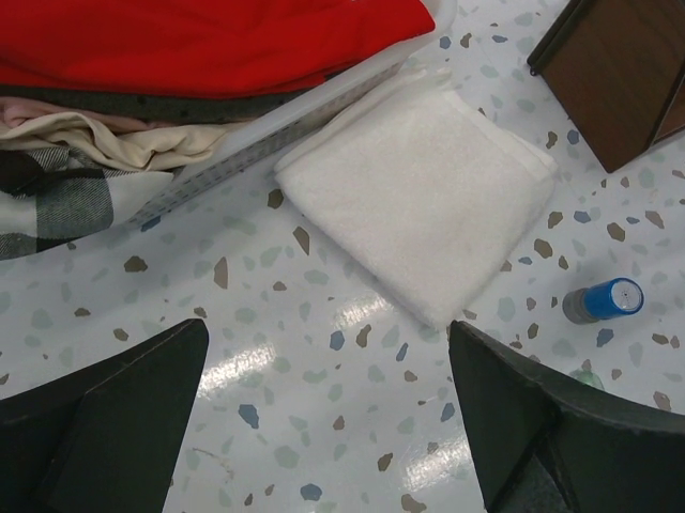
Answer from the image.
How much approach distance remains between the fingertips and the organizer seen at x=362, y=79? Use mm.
Around 199 mm
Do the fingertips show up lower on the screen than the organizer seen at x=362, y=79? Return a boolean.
True
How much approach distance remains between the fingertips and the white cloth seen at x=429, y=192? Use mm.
Around 188 mm
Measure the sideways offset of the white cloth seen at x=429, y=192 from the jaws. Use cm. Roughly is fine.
Right: 8 cm
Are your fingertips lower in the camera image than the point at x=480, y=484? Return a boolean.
False
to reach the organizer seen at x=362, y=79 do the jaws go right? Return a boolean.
True
